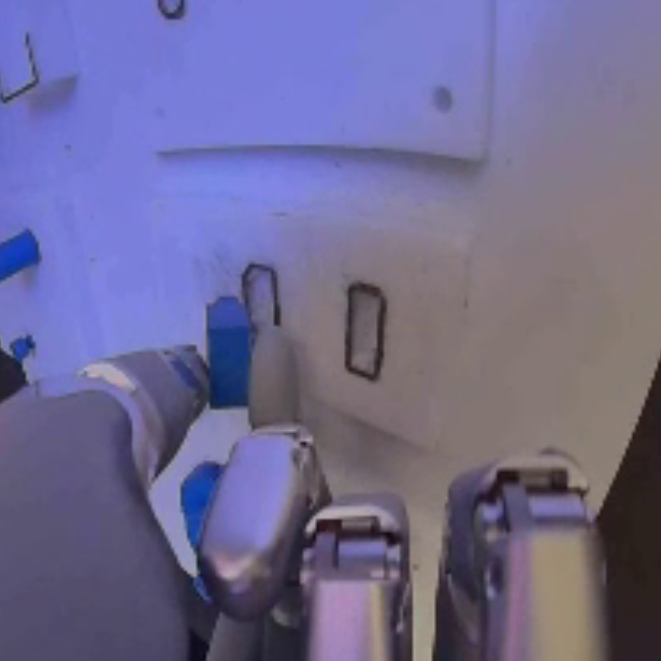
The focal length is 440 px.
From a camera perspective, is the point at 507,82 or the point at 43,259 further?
the point at 43,259

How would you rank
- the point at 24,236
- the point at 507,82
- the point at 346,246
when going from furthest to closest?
the point at 24,236, the point at 346,246, the point at 507,82

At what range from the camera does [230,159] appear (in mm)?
144

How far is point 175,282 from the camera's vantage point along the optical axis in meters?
0.171

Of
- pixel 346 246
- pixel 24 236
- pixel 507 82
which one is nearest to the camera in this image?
pixel 507 82

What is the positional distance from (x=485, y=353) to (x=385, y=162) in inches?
1.94

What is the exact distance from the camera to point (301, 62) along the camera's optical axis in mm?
115

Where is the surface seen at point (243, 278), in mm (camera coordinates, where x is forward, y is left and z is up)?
(152, 29, 15)

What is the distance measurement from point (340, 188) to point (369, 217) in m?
0.012

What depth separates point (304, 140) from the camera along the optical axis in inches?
4.78

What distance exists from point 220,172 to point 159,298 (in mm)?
58

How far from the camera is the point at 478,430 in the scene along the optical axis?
0.440 feet

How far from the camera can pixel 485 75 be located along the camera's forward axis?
0.098 meters

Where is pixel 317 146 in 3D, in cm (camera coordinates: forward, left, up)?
(12.8, 0.2, 4.3)

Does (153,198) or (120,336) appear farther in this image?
(120,336)

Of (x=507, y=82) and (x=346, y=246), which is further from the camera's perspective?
(x=346, y=246)

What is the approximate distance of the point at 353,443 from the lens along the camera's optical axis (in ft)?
0.531

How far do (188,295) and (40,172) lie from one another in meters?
0.115

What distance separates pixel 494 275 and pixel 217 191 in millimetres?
92

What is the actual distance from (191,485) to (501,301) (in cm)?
16.4

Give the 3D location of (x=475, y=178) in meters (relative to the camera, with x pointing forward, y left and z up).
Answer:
(0.112, -0.037, 0.031)

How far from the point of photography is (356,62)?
0.357 feet

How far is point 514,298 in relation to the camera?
0.117 m
